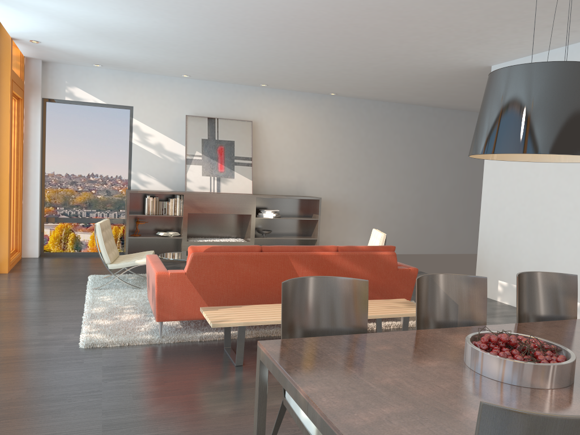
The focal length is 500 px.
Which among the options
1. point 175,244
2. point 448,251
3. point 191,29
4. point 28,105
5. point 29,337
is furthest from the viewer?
point 448,251

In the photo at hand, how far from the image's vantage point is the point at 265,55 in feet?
22.6

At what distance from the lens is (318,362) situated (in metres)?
2.09

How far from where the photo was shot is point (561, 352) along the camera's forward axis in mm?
2150

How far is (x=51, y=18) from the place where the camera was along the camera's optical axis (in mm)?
5690

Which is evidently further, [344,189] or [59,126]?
[344,189]

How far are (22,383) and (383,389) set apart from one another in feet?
8.82

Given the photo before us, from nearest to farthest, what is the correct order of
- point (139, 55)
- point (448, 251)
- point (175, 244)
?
point (139, 55) → point (175, 244) → point (448, 251)

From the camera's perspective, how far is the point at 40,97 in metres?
7.96

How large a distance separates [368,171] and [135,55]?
16.6 feet

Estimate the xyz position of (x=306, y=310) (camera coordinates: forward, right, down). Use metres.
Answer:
(2.57, 0.08, 0.50)

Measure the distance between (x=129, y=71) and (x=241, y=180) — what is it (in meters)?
2.62

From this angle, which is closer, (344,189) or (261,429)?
(261,429)

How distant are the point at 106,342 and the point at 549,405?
346cm

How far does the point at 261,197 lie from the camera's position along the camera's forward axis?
9340 millimetres

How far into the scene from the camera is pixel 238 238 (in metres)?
8.72

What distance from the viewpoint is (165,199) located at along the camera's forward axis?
8.73m

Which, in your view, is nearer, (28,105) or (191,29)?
(191,29)

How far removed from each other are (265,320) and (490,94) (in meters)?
2.52

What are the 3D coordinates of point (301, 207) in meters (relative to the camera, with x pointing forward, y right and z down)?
(9.64, 0.22, -0.12)

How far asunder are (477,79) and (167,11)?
4.83m

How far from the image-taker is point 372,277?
4.93 meters

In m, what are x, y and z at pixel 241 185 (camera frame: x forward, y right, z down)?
(8.99, -0.87, -0.49)
